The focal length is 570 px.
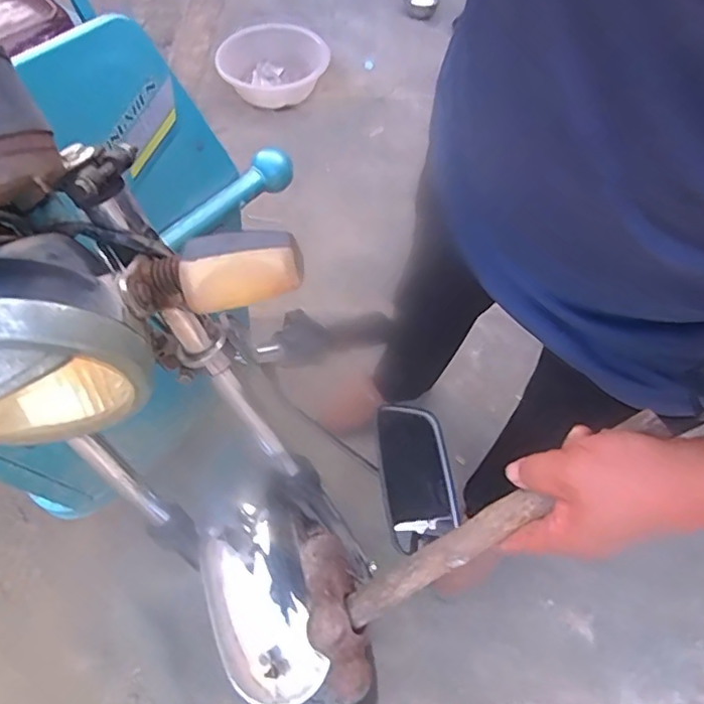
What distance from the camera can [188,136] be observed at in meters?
0.684

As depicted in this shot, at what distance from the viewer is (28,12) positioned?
839mm

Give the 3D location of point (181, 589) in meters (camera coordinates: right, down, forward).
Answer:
(-0.301, 0.420, 1.007)

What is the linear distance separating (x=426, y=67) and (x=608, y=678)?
5.384ft

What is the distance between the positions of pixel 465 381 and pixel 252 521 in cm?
61.4

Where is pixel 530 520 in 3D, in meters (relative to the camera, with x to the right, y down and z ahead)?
(0.123, 0.116, 0.394)

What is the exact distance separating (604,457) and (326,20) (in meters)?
2.004

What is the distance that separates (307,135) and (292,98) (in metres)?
0.147

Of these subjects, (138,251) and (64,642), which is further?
(64,642)

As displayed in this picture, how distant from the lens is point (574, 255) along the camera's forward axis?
0.377 meters

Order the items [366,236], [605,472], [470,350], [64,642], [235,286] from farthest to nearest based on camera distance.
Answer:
[366,236]
[470,350]
[64,642]
[235,286]
[605,472]

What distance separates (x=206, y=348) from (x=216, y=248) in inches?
5.47

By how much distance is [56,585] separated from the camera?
1.038 meters

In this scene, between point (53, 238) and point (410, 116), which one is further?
point (410, 116)

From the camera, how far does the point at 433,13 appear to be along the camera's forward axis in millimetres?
1885

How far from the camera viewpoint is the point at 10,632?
0.999 metres

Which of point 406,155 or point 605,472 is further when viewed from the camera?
point 406,155

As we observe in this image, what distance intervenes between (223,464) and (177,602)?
0.403m

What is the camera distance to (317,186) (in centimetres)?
154.0

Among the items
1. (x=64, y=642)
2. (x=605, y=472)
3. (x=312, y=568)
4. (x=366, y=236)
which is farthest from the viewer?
(x=366, y=236)

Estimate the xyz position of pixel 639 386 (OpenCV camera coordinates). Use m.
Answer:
(0.242, 0.029, 0.485)

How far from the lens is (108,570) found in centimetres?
103.6

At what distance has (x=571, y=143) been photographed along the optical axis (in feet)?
0.932
